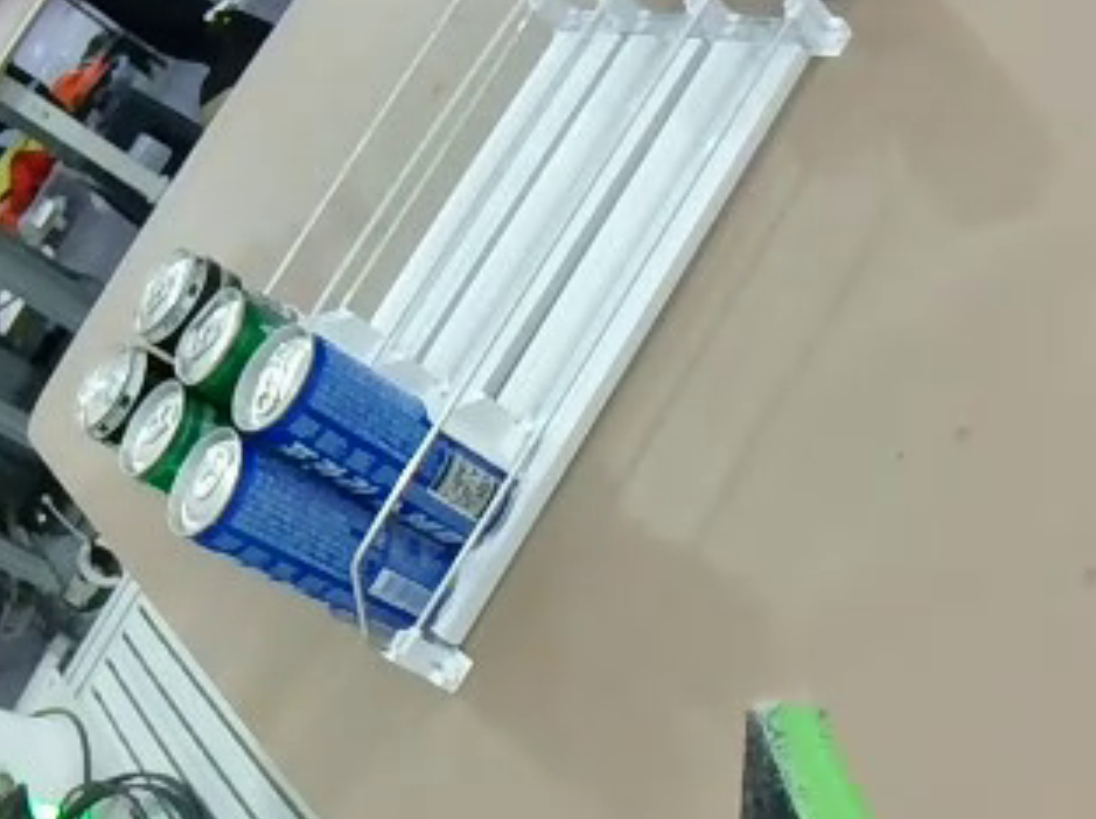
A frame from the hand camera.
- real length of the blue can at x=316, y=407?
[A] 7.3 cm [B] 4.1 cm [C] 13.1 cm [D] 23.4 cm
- [C]
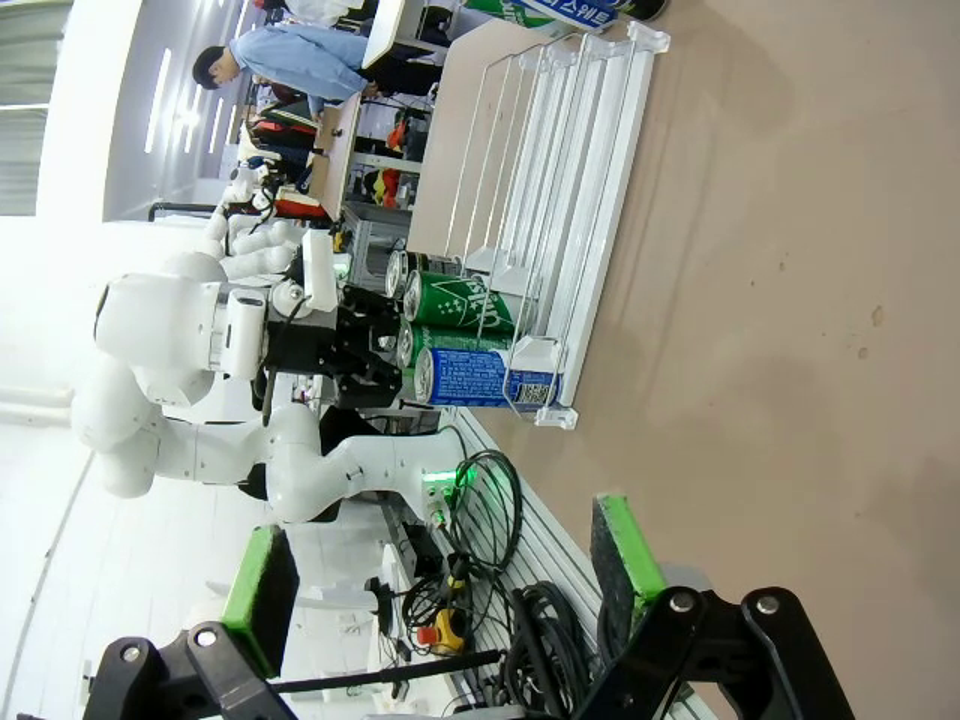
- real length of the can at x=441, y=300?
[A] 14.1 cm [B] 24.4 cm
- [A]
